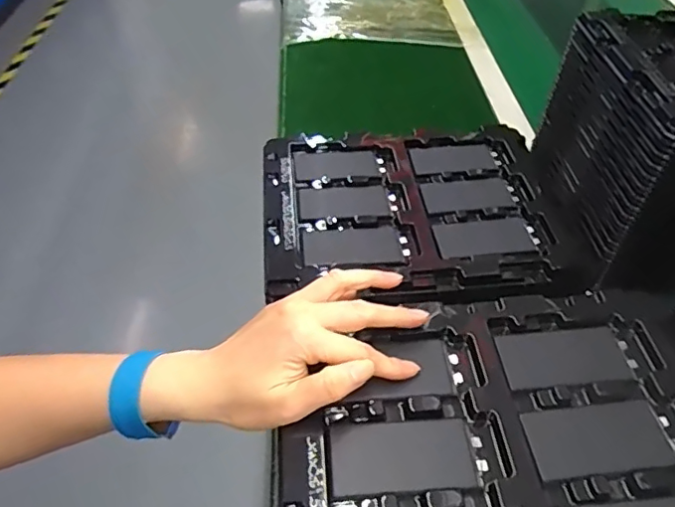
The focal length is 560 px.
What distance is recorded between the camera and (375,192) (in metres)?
0.544

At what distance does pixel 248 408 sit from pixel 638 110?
1.286 ft

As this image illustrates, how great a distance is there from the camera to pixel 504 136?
593 millimetres

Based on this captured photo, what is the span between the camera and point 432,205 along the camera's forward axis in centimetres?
52.6

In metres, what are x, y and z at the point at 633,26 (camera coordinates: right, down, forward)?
(0.294, -0.225, 0.548)

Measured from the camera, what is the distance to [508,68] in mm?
1665

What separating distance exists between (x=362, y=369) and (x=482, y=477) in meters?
0.092

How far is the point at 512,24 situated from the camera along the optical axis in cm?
156.5

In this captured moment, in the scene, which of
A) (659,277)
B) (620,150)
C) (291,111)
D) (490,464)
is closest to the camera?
(490,464)

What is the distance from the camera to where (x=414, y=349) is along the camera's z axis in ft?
1.253

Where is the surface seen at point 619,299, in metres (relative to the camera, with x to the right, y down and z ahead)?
(0.205, 0.034, 0.403)

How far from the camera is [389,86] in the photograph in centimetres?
86.9

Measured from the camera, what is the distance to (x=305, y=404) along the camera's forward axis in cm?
33.0

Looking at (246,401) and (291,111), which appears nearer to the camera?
(246,401)

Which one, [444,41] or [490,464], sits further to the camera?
[444,41]

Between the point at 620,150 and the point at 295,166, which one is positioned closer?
the point at 620,150

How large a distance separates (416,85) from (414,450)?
66.3 centimetres

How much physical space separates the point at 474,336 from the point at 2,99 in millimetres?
2444

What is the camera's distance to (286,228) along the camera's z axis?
1.624 ft

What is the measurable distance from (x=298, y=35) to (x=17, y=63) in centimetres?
200.9

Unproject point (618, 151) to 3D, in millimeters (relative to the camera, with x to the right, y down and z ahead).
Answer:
(247, -89, 485)

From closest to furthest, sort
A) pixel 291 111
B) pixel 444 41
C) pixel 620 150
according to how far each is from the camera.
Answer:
1. pixel 620 150
2. pixel 291 111
3. pixel 444 41

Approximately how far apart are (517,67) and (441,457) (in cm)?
157.2
